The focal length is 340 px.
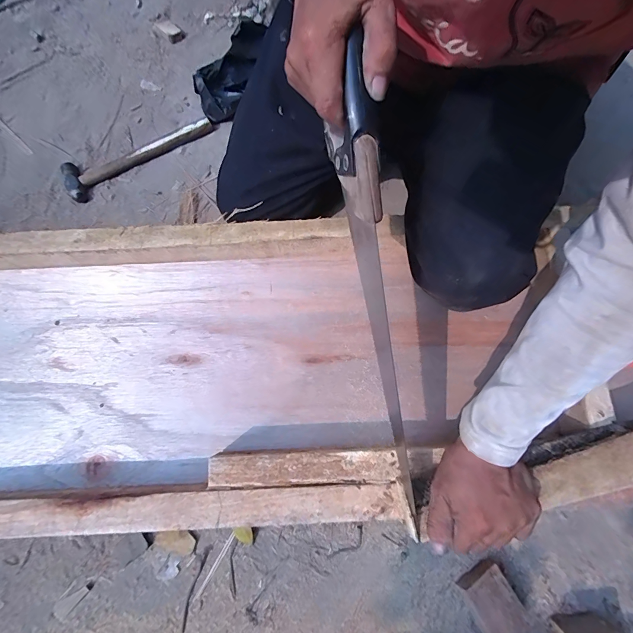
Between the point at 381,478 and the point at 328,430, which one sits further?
the point at 328,430

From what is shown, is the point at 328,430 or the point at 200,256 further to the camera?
the point at 200,256

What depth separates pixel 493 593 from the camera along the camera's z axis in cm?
43.4

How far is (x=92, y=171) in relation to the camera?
628 millimetres

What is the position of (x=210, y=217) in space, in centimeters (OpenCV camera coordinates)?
(-19.5, -18.3, 62.3)

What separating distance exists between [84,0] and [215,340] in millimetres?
889

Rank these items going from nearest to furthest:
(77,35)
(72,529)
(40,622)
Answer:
1. (72,529)
2. (40,622)
3. (77,35)

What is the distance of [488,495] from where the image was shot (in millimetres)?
341

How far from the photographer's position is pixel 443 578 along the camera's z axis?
1.537 feet

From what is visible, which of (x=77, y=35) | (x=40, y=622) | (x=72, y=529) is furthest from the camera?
(x=77, y=35)

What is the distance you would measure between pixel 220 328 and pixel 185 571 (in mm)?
338

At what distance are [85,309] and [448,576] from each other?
2.150ft

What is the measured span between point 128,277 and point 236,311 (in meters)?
0.180

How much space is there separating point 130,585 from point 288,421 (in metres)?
0.307

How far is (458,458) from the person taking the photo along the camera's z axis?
1.189 feet

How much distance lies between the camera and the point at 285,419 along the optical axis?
48.2 centimetres

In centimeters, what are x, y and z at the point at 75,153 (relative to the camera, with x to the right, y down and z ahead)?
(-45.7, -30.8, 64.0)

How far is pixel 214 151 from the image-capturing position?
650 mm

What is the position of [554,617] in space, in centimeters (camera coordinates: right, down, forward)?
(31.9, 40.3, 45.3)

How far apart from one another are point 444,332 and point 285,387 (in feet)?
0.832

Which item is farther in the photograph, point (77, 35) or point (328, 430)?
point (77, 35)

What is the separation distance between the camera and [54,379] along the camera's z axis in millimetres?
491

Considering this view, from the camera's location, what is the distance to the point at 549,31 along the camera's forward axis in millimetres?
221
